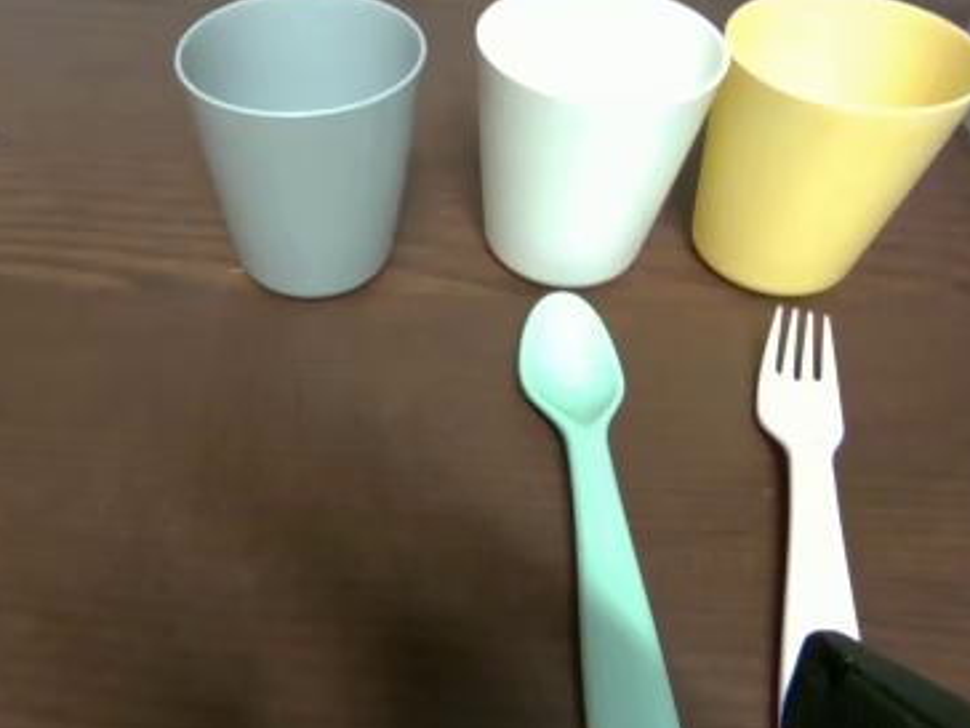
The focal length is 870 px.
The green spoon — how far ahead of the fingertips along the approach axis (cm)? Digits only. 18.2
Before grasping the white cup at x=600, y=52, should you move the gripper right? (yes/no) yes
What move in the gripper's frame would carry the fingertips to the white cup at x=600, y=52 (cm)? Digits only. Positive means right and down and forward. 8.5, -4.0, 25.3
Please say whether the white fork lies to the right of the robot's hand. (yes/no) yes
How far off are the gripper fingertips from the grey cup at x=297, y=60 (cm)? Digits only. 25.1
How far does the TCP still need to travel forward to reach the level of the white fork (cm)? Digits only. 17.6
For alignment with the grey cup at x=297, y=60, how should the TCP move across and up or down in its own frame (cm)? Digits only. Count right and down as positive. -2.2, -3.7
